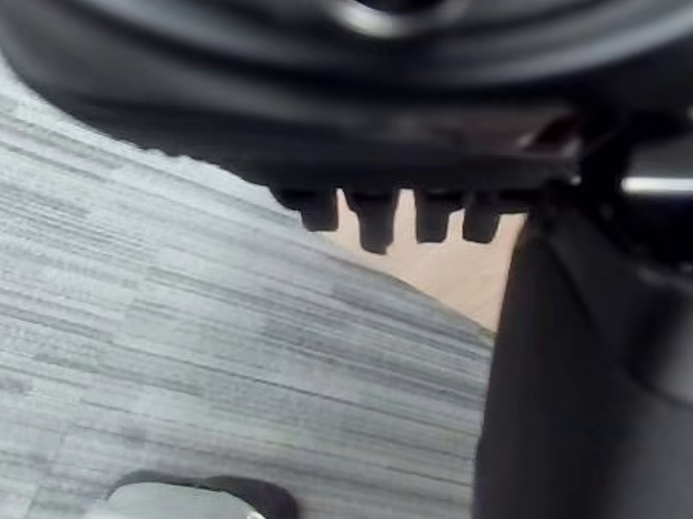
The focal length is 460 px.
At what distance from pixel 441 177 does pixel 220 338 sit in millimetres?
516

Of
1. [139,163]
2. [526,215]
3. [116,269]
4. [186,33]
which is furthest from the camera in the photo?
[139,163]

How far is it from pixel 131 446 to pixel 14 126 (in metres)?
0.386

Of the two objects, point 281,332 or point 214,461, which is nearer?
point 214,461

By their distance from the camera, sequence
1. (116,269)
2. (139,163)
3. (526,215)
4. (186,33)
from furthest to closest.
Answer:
1. (139,163)
2. (116,269)
3. (526,215)
4. (186,33)

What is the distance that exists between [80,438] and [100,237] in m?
0.212

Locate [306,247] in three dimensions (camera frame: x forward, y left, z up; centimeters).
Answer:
(61.9, 5.1, 1.4)

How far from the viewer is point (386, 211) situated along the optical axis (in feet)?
0.397

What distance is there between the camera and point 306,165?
0.068m

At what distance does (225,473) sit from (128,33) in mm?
526

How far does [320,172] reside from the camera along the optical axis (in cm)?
7.2

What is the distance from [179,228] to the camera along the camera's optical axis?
58.5 centimetres

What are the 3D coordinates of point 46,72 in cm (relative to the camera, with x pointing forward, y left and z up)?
(5.3, 3.2, 2.0)

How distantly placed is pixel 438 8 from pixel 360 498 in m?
0.562

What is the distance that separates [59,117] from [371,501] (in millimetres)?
583

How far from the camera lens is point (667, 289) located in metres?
0.042

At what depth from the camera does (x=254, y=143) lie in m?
0.060

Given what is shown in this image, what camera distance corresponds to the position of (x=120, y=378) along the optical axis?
51.0 cm

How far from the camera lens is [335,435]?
0.541 metres

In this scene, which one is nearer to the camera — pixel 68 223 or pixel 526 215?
pixel 526 215

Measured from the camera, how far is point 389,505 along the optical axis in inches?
20.79

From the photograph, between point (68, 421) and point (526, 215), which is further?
point (68, 421)

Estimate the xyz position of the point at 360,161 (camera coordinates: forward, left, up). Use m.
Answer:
(0.065, -0.002, 0.014)
